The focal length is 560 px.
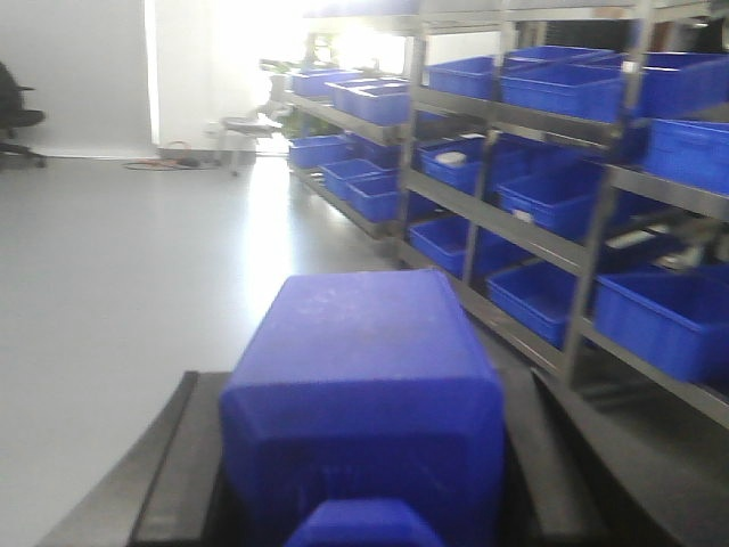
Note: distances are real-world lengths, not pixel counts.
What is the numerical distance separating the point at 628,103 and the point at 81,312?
7.377 ft

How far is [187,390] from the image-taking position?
3.91 inches

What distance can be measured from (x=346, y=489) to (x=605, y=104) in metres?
1.903

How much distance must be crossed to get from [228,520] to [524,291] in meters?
2.281

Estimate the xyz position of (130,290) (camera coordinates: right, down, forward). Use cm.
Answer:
(-109.8, 16.4, 268.6)

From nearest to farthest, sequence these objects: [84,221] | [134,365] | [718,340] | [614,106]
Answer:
1. [718,340]
2. [614,106]
3. [134,365]
4. [84,221]

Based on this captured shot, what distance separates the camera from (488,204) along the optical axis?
2.286 metres

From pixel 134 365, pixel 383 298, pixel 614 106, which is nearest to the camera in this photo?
pixel 383 298

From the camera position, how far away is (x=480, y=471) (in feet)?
0.265

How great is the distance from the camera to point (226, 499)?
0.081m

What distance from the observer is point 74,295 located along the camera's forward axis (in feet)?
8.513

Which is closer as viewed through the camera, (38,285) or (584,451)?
(584,451)

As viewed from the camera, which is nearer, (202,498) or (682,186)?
(202,498)

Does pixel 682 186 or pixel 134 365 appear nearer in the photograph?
pixel 682 186

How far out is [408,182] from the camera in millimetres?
2847

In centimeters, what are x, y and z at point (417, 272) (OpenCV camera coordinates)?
(1.2, 0.4, 12.0)

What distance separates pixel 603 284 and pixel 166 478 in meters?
1.794

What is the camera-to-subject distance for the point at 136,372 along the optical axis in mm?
2056

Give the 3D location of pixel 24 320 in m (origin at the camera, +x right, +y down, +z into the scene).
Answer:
(-1.400, 0.271, 2.357)

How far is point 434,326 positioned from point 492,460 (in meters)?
0.022

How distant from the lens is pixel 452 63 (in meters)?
2.438

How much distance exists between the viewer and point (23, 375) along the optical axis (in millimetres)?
2003

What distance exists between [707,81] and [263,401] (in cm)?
208.6
